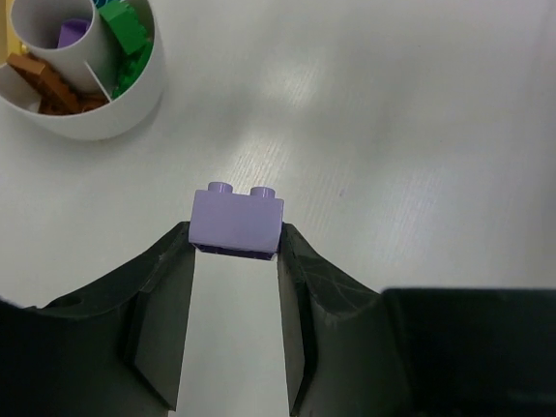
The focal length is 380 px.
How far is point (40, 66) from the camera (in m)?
0.285
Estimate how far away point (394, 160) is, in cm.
40.8
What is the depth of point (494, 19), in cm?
44.6
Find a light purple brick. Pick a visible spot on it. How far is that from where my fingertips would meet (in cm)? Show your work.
Where the fingertips would meet: pixel (234, 231), depth ≈ 14.9 cm
Light purple brick: pixel (232, 223), depth ≈ 13.0 cm
Forward = object depth - fingertip depth = 13.0 - 14.9 = -1.9 cm
Right of the fingertips ≈ 0.0 cm
Down from the fingertips ≈ -0.5 cm
Straight-line distance = √(forward² + right² + down²) = √((-1.9)² + 0.0² + (-0.5)²) = 2.0 cm
